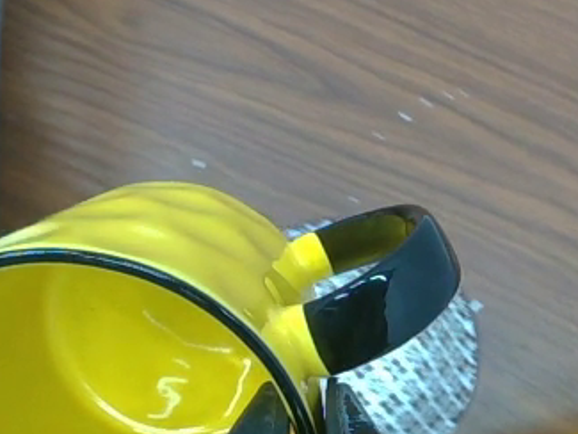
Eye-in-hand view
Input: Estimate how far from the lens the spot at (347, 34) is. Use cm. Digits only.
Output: 40.7
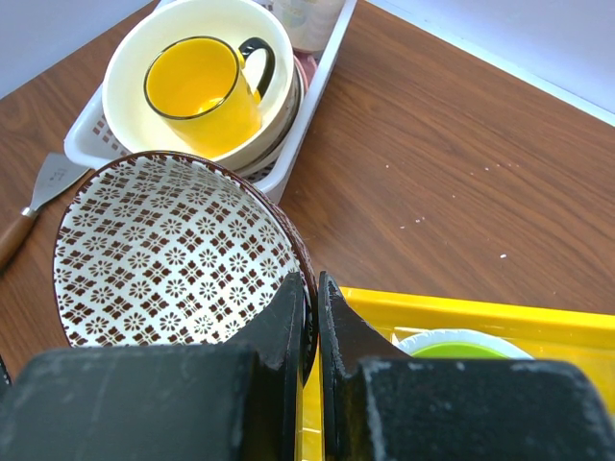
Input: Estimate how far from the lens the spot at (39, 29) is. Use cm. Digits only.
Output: 63.4
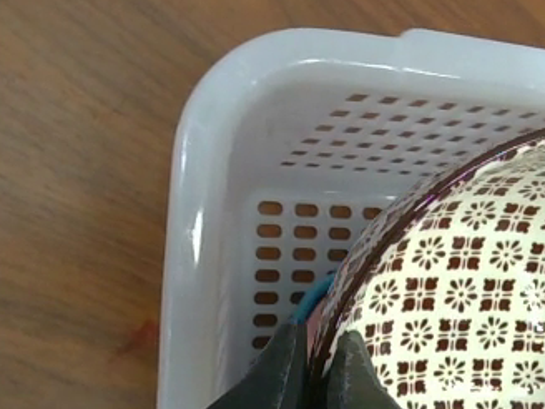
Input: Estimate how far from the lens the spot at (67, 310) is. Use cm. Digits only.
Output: 25.9
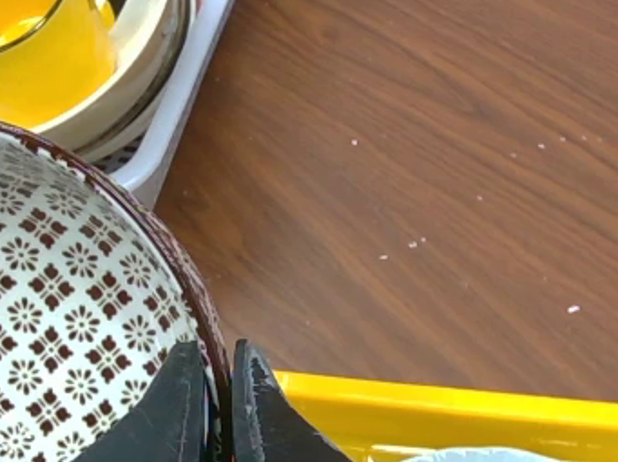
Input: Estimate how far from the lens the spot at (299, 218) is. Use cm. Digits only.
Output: 45.0
